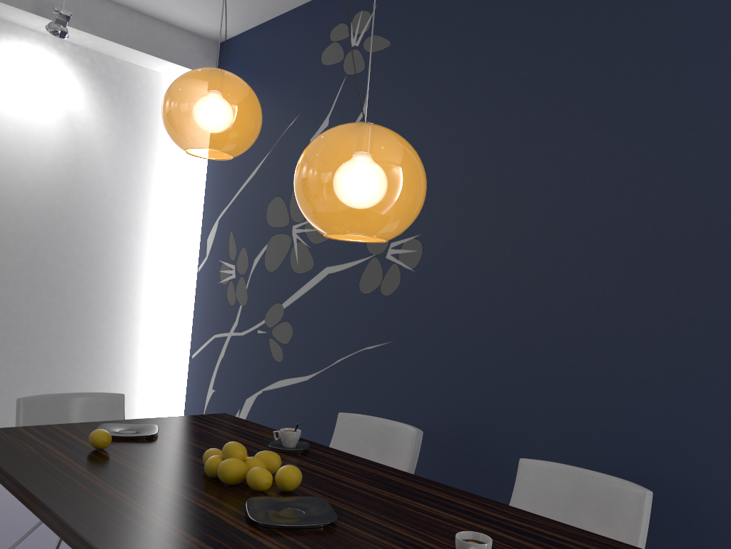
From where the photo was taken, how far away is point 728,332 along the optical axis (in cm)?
241

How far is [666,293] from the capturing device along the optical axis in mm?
2581

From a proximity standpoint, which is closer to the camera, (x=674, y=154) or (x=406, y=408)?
(x=674, y=154)

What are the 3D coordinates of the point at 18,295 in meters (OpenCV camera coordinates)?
(-2.55, 0.15, 4.65)

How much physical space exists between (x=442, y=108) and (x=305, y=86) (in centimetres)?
132

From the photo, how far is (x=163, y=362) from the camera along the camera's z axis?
544cm

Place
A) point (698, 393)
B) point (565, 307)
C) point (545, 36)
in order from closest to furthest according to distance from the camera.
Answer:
point (698, 393)
point (565, 307)
point (545, 36)

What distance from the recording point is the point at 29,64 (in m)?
4.67

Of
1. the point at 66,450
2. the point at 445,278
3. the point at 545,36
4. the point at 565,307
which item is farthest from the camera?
the point at 445,278

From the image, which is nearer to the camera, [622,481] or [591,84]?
[622,481]

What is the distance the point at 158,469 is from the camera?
2010mm

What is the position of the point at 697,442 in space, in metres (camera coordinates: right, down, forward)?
(1.28, 0.65, 2.45)

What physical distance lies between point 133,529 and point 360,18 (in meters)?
3.50

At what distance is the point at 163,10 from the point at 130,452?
3840 millimetres

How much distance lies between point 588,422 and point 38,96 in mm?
4401

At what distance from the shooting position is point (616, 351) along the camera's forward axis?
2.71 m

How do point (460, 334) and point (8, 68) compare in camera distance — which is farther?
point (8, 68)

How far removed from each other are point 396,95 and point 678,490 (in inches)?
101

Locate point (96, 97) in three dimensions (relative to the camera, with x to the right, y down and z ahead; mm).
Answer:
(-2129, -1400, 5015)

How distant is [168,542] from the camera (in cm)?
143

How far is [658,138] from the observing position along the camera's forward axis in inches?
105

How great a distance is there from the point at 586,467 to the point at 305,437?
6.33 feet

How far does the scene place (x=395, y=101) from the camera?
3.81 m
